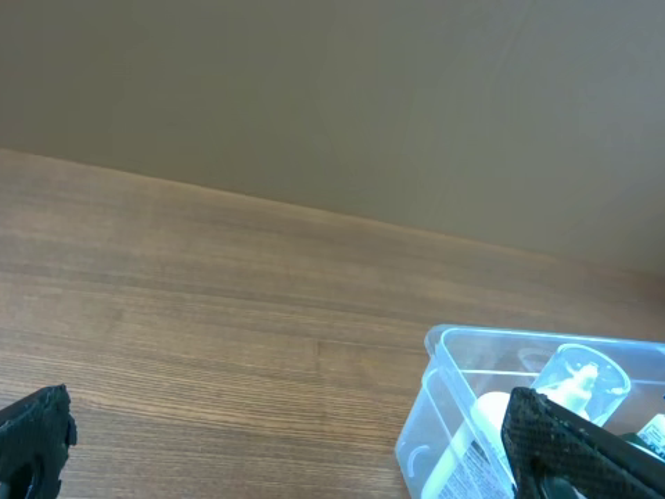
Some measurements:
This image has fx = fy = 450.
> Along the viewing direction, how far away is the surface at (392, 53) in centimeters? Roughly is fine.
53 centimeters.
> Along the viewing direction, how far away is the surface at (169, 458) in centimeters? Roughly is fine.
26 centimeters.
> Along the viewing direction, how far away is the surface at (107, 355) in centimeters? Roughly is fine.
31 centimeters.
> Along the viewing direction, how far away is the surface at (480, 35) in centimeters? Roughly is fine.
54 centimeters.
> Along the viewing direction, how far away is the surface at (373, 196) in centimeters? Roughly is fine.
63 centimeters.
